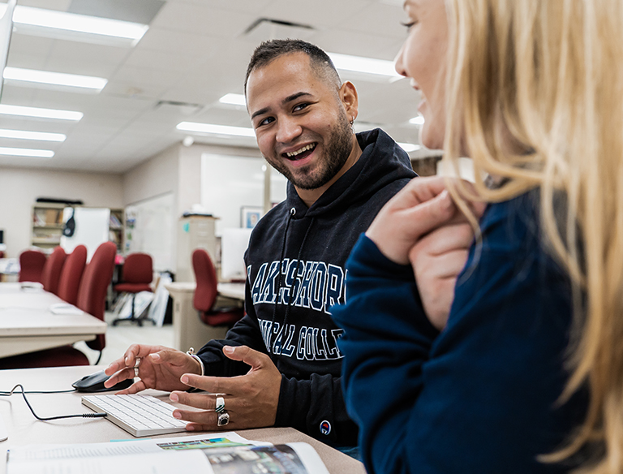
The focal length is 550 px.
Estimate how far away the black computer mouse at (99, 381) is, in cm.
118.8
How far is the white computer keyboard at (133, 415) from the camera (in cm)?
99.5
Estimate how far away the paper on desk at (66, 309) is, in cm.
280.5
